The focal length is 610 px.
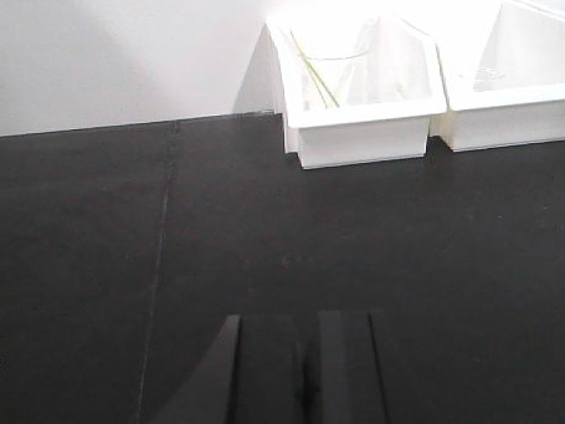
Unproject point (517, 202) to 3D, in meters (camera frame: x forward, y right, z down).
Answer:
(0.532, 0.205, -0.009)

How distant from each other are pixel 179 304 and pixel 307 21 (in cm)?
46.0

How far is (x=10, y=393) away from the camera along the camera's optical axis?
0.373 metres

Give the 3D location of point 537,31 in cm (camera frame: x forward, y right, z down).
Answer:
(69.1, 28.9, -20.5)

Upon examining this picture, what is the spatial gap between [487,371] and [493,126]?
0.340m

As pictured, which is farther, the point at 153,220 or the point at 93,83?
the point at 93,83

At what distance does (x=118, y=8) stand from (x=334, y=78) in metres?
0.276

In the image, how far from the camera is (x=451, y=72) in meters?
0.602

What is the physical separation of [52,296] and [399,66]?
443mm

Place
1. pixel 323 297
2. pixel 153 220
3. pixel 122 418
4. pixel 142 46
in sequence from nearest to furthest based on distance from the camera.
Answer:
1. pixel 122 418
2. pixel 323 297
3. pixel 153 220
4. pixel 142 46

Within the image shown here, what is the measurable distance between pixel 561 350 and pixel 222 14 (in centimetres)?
56.6

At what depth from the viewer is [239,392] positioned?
0.092 metres

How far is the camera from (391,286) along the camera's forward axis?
436 mm

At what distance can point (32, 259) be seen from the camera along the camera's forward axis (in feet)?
1.682

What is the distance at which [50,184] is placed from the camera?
0.646 m

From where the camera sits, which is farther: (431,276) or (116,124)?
(116,124)

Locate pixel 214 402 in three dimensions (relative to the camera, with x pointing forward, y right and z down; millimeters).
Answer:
(88, -10, 27)

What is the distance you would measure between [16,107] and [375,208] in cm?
50.0

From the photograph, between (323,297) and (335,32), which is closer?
(323,297)

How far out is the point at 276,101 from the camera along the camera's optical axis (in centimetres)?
79.9

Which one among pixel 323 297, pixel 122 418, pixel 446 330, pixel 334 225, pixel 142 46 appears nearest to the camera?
pixel 122 418

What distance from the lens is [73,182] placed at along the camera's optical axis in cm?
64.9

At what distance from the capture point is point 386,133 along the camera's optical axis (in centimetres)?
61.7
